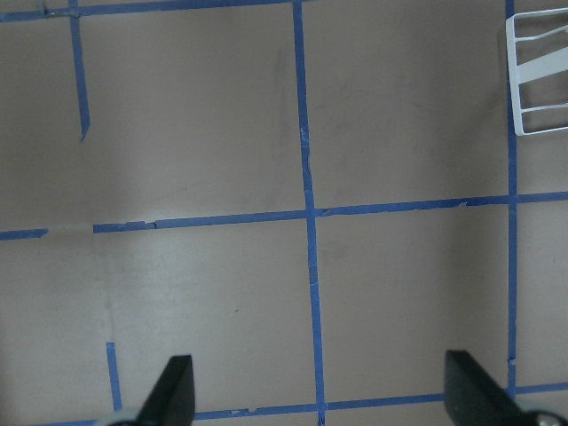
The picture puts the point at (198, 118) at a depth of 464 millimeters.
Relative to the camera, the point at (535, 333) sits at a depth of 505 millimeters.
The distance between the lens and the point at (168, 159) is 468 millimeters.
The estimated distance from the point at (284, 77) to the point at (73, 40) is 235 millimeters.
